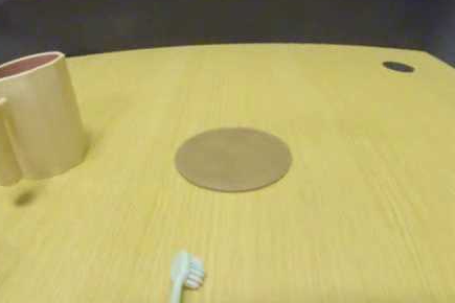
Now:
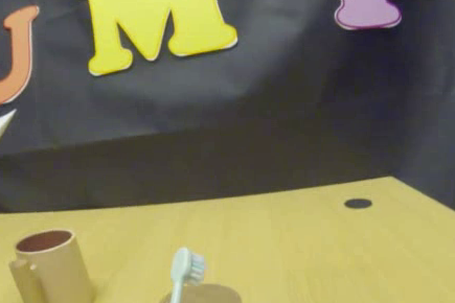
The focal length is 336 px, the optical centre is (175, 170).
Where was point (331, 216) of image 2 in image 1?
[369, 76]
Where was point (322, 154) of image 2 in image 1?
[355, 14]
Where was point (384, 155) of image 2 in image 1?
[422, 31]
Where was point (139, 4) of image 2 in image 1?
out of view
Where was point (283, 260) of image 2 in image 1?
[326, 112]
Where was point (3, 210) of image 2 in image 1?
out of view
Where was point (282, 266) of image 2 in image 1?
[327, 119]
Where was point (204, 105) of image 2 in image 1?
out of view
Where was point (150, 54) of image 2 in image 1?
out of view
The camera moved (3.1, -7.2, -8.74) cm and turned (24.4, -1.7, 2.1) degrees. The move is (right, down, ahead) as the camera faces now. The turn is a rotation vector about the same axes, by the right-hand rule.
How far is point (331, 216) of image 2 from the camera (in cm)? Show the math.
Same point in image 1: (369, 76)
Lens distortion: too large to triangulate
Depth by eye ≈ 54.3 cm
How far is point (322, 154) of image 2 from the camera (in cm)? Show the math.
Same point in image 1: (355, 14)
Lens distortion: too large to triangulate
Depth by eye ≈ 69.2 cm
